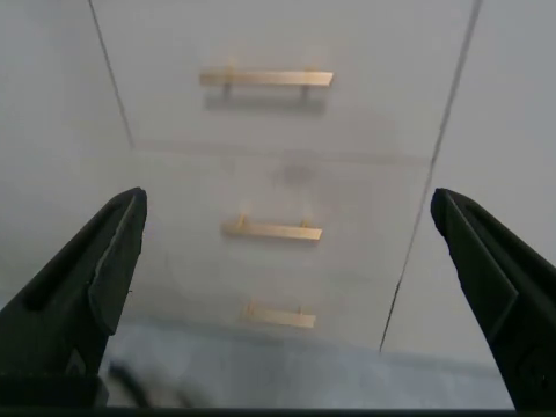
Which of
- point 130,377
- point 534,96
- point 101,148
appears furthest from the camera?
point 130,377

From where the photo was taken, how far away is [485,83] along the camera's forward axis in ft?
1.330

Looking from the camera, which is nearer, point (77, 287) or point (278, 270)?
point (77, 287)

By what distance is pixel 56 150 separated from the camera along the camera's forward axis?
1.829 feet

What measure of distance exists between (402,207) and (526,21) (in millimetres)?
253

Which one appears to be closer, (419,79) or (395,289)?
(419,79)

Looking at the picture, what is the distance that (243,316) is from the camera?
806mm

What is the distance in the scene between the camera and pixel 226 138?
0.498 m

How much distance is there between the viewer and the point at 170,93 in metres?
0.465

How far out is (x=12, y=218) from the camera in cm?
69.9

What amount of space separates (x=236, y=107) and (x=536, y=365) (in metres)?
0.428

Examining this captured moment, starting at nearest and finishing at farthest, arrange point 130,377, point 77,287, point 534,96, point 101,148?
point 77,287 → point 534,96 → point 101,148 → point 130,377

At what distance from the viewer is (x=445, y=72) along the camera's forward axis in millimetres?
403

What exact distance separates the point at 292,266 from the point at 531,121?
1.311 feet

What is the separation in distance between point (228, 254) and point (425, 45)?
0.441 meters

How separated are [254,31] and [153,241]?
0.420 m

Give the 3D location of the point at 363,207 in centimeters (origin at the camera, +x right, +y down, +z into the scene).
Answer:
(12.1, -0.1, 54.5)

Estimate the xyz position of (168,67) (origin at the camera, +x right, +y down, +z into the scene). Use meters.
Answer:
(-0.130, -0.167, 0.442)

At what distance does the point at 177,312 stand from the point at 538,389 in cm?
84.2

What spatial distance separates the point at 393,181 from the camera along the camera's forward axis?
0.506 meters

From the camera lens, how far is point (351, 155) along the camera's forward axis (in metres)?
0.489

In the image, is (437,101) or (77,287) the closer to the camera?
(77,287)

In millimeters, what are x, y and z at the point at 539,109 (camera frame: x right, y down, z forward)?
(281, -107, 416)
